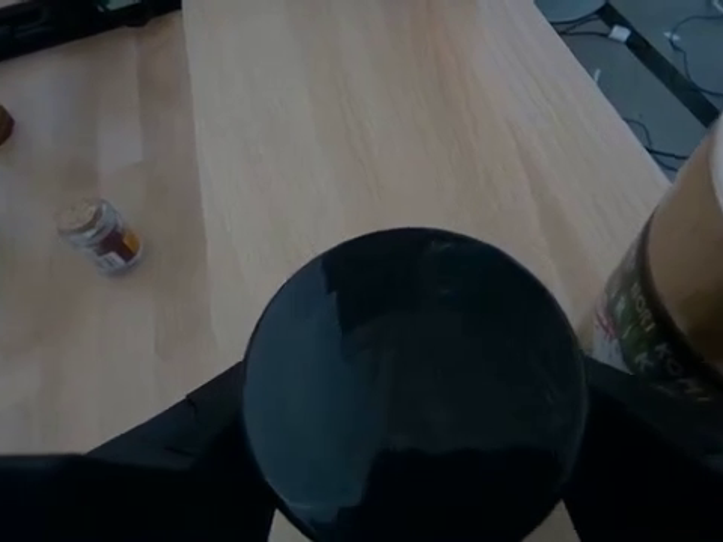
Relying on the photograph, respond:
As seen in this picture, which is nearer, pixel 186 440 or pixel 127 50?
pixel 186 440

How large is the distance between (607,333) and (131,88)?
1.820ft

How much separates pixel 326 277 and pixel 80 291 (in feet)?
1.271

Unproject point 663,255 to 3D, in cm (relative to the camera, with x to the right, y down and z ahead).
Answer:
(5.1, -0.3, 8.2)

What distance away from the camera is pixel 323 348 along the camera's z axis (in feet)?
0.242

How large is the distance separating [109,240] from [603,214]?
0.333m

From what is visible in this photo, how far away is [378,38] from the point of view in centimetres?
28.0

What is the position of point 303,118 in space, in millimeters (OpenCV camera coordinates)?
(-30, -80, 255)

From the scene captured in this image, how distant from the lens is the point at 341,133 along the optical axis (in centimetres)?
24.6

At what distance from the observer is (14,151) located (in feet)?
1.620

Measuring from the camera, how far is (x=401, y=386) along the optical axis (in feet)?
0.230

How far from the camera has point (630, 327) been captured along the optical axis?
0.094m

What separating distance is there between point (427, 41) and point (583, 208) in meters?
0.136

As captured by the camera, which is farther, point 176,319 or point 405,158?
point 176,319

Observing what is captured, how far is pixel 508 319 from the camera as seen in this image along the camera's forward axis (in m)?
0.074

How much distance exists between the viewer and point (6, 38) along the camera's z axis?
1.835 ft

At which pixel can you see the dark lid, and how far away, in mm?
(414, 383), 70 mm
